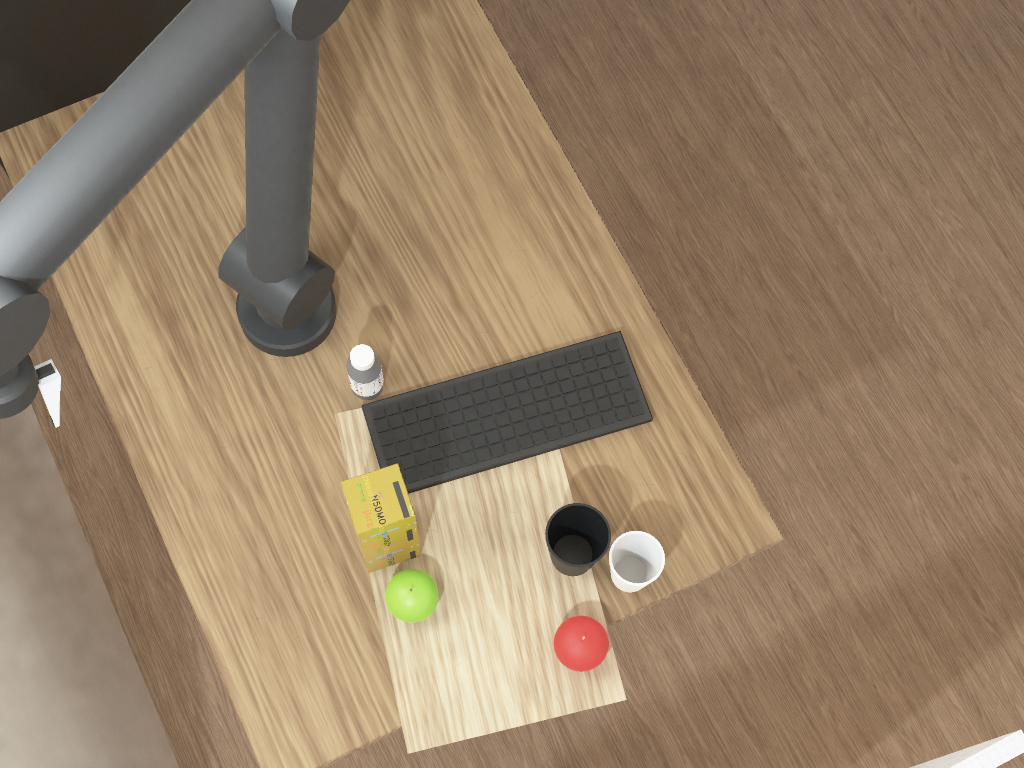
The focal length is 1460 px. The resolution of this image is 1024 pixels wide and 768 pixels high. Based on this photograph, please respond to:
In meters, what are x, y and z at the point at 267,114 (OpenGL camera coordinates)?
(-0.253, 0.279, -1.510)

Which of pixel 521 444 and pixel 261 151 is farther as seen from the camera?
pixel 521 444

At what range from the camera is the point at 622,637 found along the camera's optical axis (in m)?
2.737

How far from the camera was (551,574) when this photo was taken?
6.033ft

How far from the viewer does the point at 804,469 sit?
9.385ft

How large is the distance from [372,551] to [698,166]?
1601 mm

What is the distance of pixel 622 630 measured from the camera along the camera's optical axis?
2741 millimetres

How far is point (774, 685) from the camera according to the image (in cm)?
271.4

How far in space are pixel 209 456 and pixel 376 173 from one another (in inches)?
18.13

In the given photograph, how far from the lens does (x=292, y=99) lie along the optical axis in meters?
1.492

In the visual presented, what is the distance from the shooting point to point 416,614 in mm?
1769

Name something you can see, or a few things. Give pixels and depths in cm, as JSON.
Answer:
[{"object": "keyboard", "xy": [508, 412], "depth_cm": 189.7}, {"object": "cup", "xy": [635, 560], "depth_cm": 184.5}]

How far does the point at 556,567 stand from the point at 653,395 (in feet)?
0.890

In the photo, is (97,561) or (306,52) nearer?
(306,52)

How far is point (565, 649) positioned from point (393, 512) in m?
0.280

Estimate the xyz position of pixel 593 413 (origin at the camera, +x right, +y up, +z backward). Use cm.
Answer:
(10.6, -3.8, -189.6)

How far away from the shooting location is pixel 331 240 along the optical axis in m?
1.992

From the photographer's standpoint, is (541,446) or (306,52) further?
(541,446)
